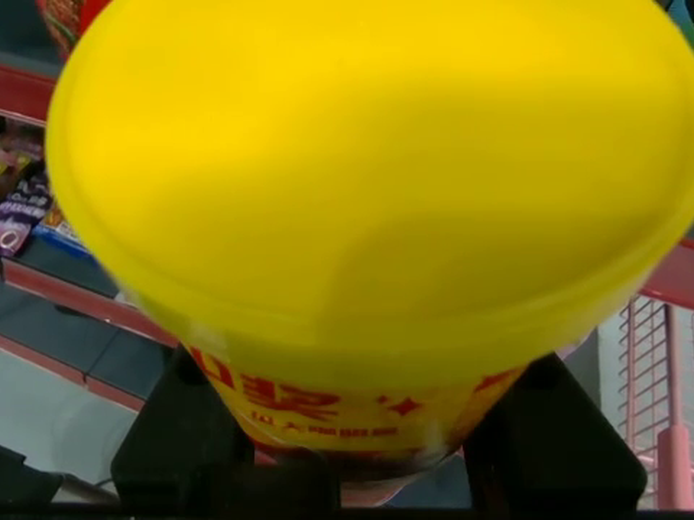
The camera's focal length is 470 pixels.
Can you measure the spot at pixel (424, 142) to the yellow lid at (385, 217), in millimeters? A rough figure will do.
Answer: 10 millimetres
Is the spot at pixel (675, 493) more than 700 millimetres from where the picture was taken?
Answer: no
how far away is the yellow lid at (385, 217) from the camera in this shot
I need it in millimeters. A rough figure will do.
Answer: 46 millimetres
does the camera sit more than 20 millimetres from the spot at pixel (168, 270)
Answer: yes
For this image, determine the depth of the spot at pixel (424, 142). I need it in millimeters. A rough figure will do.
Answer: 50 millimetres
